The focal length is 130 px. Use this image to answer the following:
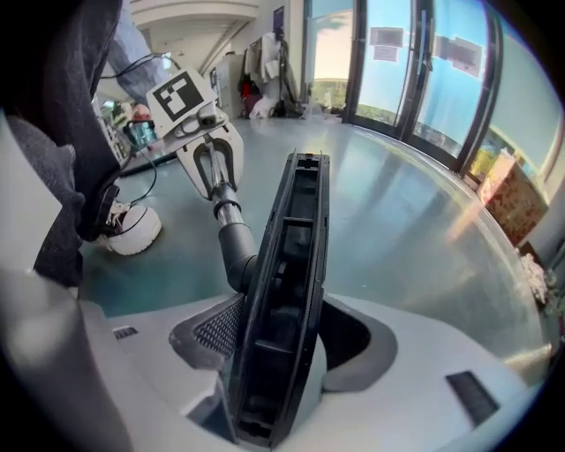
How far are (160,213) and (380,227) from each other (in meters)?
0.503

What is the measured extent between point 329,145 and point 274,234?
69.1 cm

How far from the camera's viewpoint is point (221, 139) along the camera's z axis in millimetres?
174

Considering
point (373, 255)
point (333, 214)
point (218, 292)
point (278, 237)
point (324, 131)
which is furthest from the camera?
point (324, 131)

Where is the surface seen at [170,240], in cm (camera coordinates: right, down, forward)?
(-21.1, 2.2, 21.1)

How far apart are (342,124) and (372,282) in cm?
207.3

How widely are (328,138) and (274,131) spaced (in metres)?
0.397

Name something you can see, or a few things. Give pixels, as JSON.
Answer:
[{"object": "wand", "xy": [225, 207]}]

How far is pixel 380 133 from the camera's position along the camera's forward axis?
126.1 centimetres

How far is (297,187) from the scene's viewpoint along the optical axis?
0.429ft

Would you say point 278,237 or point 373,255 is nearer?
point 278,237

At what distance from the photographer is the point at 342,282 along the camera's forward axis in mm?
160

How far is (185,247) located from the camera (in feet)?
0.656

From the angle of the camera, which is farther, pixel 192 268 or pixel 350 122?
pixel 350 122

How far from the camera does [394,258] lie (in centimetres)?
17.9

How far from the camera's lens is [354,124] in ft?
4.811

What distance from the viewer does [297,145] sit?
56.4cm

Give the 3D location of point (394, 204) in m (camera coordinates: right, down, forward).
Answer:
(0.282, -0.062, 0.274)
